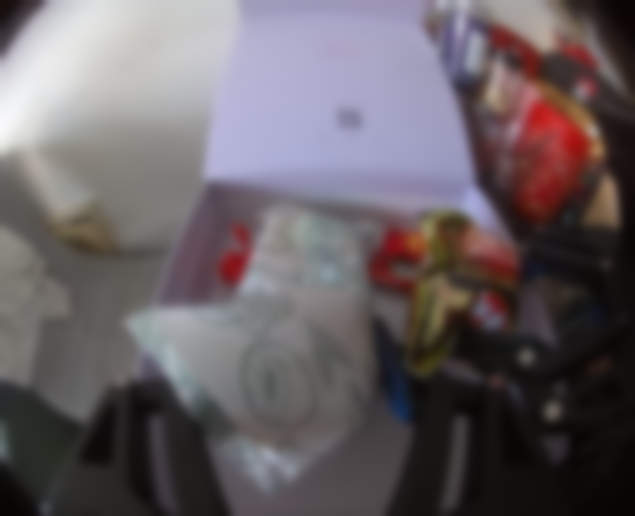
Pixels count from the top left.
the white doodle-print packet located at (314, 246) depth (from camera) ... 0.14 m
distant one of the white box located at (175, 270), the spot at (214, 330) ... The white box located at (175, 270)
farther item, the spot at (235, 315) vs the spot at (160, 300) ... The spot at (160, 300)
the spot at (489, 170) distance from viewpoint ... 0.22 m
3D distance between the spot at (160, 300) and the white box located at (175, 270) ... 0.02 m
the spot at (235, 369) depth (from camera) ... 0.06 m
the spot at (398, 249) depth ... 0.16 m
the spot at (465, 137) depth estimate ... 0.16 m
